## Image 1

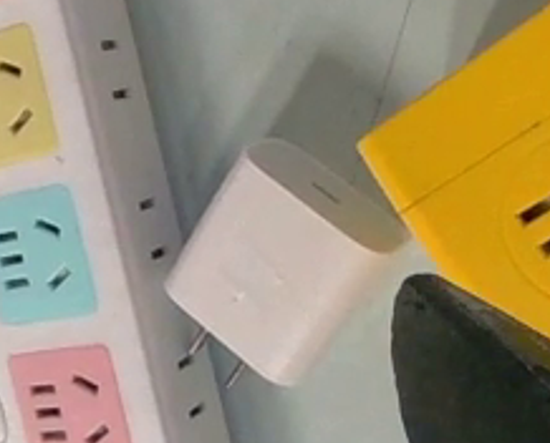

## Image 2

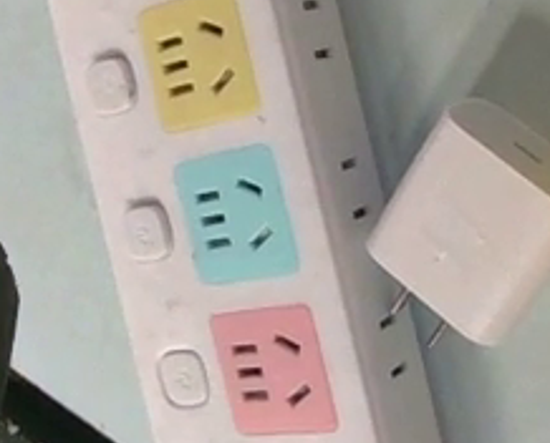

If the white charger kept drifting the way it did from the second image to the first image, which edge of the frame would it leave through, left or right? Left.
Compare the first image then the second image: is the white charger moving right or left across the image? Right.
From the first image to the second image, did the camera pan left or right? Left.
